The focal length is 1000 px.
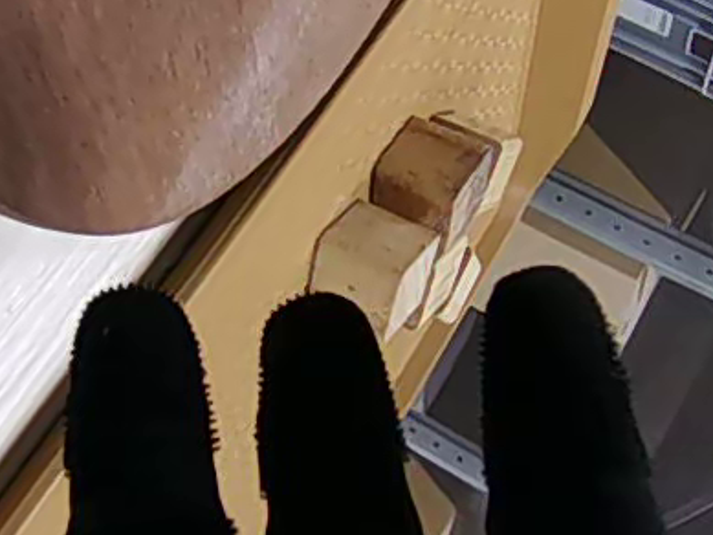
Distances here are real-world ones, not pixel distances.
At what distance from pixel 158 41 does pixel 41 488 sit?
8.9 cm

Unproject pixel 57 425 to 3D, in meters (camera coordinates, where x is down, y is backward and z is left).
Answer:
(0.033, -0.203, 0.063)

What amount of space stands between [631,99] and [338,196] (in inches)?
16.47

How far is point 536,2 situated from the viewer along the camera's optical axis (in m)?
0.409

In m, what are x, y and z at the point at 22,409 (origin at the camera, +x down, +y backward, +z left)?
(0.028, -0.193, 0.067)

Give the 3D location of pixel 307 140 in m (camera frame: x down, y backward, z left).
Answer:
(-0.030, -0.238, 0.013)

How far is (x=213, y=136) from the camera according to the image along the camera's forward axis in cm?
19.1

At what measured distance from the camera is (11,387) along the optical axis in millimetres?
186

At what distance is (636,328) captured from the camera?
0.634 metres

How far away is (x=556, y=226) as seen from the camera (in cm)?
66.0

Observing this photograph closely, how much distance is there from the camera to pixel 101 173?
160 millimetres

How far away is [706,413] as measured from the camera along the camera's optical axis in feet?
2.013

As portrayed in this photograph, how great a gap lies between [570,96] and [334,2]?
25.7cm

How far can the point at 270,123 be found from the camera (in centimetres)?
21.5

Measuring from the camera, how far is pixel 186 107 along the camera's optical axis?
178 millimetres
